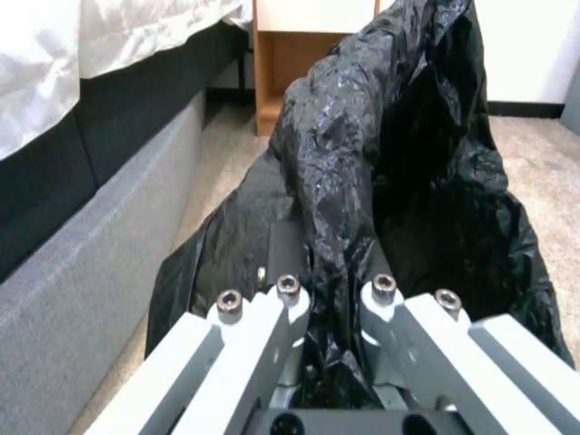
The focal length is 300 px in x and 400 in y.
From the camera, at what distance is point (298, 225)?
0.118m

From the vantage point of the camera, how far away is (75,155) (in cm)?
37.9

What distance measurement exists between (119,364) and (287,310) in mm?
455

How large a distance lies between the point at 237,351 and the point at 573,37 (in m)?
1.586

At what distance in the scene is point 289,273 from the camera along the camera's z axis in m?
0.098

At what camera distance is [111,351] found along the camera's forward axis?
419 millimetres

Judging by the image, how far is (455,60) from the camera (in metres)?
0.158

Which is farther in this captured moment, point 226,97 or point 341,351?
point 226,97

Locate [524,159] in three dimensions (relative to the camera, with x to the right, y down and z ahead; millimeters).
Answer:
(780, -142, 962)

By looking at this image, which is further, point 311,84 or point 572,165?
point 572,165

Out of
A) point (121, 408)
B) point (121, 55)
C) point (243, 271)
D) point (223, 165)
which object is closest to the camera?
point (121, 408)

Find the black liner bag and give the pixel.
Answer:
(387, 182)

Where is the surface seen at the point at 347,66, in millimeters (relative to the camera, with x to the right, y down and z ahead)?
(28, -53, 138)

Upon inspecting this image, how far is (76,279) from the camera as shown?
350 millimetres

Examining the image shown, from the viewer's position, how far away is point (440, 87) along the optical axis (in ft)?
0.539

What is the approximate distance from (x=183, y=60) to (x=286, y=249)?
66.1 centimetres

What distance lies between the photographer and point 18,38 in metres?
0.228

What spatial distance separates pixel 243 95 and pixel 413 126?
124.6 cm
